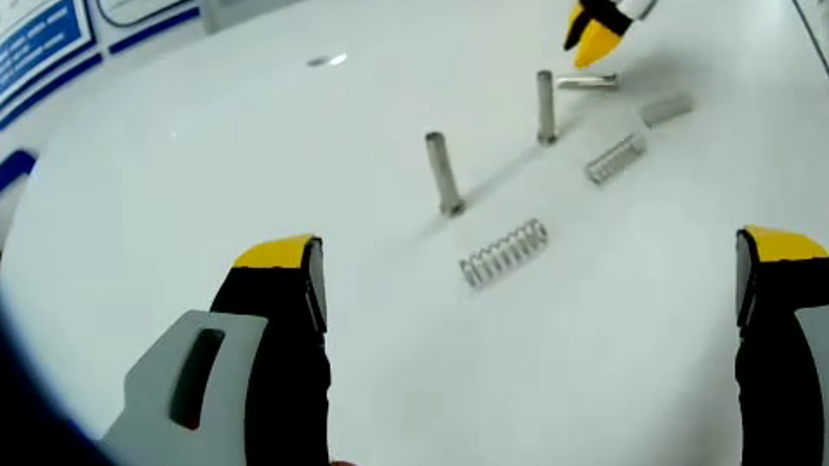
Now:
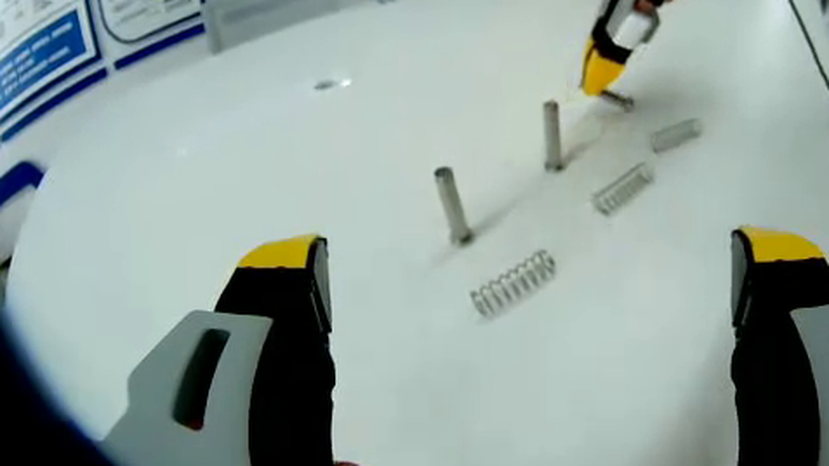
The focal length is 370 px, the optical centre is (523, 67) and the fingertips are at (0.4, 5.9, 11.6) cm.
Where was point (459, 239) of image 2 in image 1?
[450, 208]
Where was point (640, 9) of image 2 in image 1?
out of view
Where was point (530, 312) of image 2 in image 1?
[521, 284]
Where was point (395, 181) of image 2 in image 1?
[386, 157]
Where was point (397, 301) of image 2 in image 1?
[385, 273]
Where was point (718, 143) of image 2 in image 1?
[712, 117]
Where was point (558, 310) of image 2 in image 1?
[550, 282]
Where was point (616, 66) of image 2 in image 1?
[613, 38]
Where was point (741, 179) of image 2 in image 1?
[735, 155]
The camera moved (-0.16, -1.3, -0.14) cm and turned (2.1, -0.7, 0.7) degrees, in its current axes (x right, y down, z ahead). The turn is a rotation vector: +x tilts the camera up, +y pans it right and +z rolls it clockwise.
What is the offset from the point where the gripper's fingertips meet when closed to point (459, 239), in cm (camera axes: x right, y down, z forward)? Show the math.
Match in image 1: (450, 208)
Lens distortion: too large to triangulate
Estimated depth ≈ 21.3 cm
Right of the camera ≈ -4.0 cm
Down from the camera ≈ 10.8 cm
Offset = (right, down, depth) - fingertips = (-4.0, 10.8, 21.3) - (0.4, 5.9, 11.6) = (-4.4, 4.9, 9.7) cm
Would closing now pinch that exact spot? no
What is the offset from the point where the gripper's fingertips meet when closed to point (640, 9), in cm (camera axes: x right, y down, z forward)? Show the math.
Match in image 1: out of view, so can't triangulate
Estimated depth ≈ 26.7 cm
Right of the camera ≈ 8.8 cm
Down from the camera ≈ -4.4 cm
Offset = (right, down, depth) - fingertips = (8.8, -4.4, 26.7) - (0.4, 5.9, 11.6) = (8.4, -10.3, 15.1) cm
Would closing now pinch that exact spot? no
